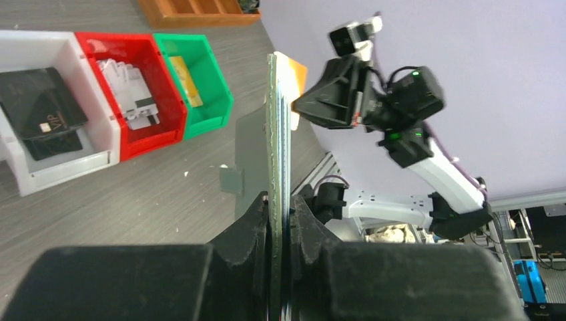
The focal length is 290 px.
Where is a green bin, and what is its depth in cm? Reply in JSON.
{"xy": [215, 93], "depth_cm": 59.5}
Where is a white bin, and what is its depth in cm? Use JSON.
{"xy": [34, 49], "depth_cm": 35.9}
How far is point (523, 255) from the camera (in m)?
4.005
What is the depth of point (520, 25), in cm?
64.7
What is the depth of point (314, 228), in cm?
9.4
